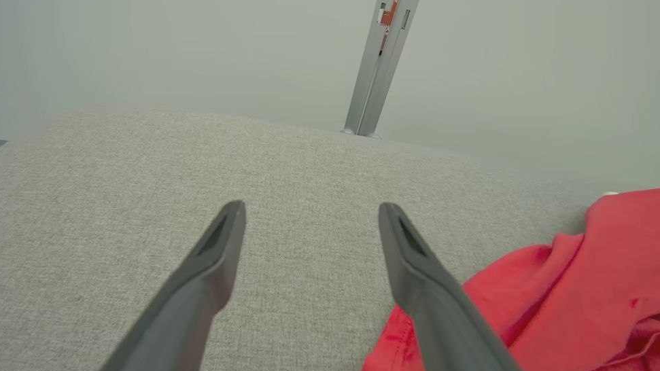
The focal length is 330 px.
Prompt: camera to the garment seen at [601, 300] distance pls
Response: 219 mm

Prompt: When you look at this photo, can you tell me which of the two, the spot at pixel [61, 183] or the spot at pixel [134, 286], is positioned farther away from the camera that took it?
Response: the spot at pixel [61, 183]

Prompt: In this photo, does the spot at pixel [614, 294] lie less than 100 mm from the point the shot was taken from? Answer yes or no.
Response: no

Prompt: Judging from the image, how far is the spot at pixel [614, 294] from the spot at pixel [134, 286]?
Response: 312 mm

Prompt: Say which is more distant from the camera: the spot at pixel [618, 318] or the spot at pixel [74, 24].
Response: the spot at pixel [74, 24]

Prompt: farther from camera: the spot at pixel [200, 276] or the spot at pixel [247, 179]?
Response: the spot at pixel [247, 179]

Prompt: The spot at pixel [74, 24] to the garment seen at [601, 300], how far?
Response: 863 mm

